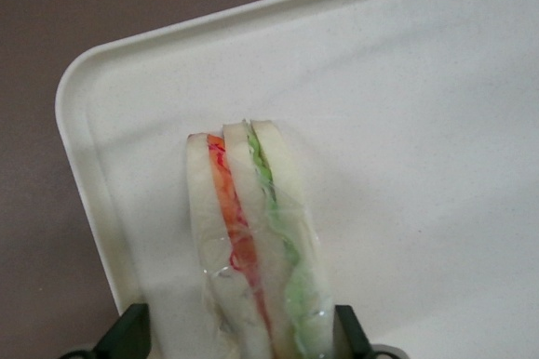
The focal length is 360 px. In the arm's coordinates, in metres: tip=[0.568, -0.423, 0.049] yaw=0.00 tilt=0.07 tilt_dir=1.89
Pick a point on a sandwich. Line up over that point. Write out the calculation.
Sandwich: pixel (255, 270)
Where the gripper would land: (243, 314)
Error right in the image ≈ 0.008 m
Error up in the image ≈ 0.028 m
Image right, in the arm's axes = (cos(yaw), sin(yaw)) = (cos(0.00), sin(0.00)) = (1.000, 0.000)
Image up, in the arm's axes = (-sin(yaw), cos(yaw)) = (0.000, 1.000)
Move = error right * image right + error up * image up = 0.008 * (1.000, 0.000) + 0.028 * (0.000, 1.000) = (0.008, 0.028) m
Goal = tip + move = (0.568, -0.423) + (0.008, 0.028) = (0.576, -0.395) m
Distance to move = sqrt(0.008^2 + 0.028^2) = 0.029 m
Lined up to begin with (within 0.02 m)? 0.029 >= 0.02, so no
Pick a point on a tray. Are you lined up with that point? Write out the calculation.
Tray: pixel (454, 157)
Where the gripper would land: (243, 314)
Error right in the image ≈ 0.114 m
Error up in the image ≈ 0.070 m
Image right, in the arm's axes = (cos(yaw), sin(yaw)) = (cos(0.00), sin(0.00)) = (1.000, 0.000)
Image up, in the arm's axes = (-sin(yaw), cos(yaw)) = (0.000, 1.000)
Move = error right * image right + error up * image up = 0.114 * (1.000, 0.000) + 0.070 * (0.000, 1.000) = (0.114, 0.070) m
Goal = tip + move = (0.568, -0.423) + (0.114, 0.070) = (0.682, -0.353) m
Distance to move = sqrt(0.114^2 + 0.070^2) = 0.134 m
Lined up (within 0.02 m)? 0.134 >= 0.02, so no
